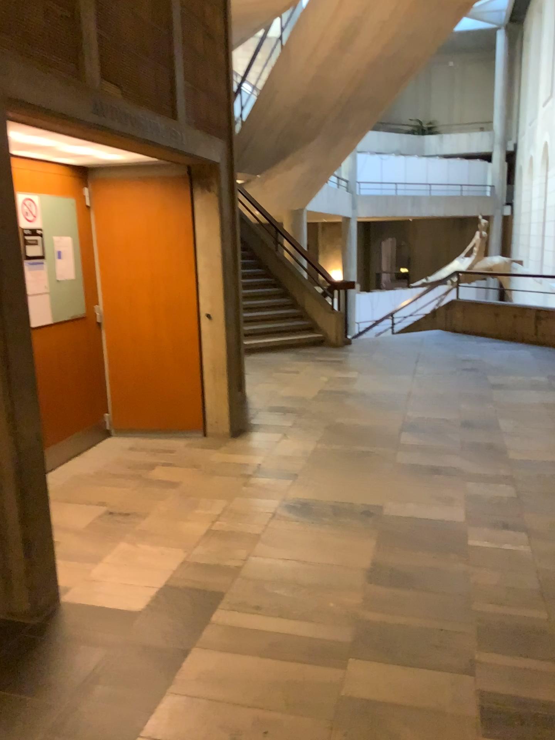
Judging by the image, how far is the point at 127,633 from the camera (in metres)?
2.45

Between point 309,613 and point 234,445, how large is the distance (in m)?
2.17

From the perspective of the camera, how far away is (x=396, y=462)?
4.18 meters

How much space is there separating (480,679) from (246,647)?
0.85 m

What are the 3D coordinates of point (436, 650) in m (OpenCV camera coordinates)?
(0.60, 1.08, 2.30)

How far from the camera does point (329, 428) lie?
4.91m

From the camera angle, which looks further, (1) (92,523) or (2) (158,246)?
(2) (158,246)

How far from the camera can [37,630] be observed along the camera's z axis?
8.11 ft

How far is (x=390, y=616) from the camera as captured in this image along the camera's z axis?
252cm

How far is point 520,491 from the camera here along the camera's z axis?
366cm

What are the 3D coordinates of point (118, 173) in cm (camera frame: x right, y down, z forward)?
(-116, -138, 450)

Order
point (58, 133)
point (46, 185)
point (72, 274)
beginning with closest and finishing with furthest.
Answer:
point (58, 133)
point (46, 185)
point (72, 274)

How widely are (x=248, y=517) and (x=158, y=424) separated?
1.74m

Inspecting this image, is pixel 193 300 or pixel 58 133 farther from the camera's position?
pixel 193 300

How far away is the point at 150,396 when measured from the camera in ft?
16.1

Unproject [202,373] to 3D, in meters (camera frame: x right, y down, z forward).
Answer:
(-0.58, 0.09, 4.80)

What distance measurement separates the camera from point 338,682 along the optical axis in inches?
84.7

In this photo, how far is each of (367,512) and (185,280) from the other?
2265 mm

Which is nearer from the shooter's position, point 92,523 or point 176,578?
point 176,578

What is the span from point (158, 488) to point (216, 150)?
2419 mm

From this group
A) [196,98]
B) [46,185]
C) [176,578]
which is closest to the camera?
[176,578]

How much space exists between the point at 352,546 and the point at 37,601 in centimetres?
148

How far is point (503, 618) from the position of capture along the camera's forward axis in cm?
247
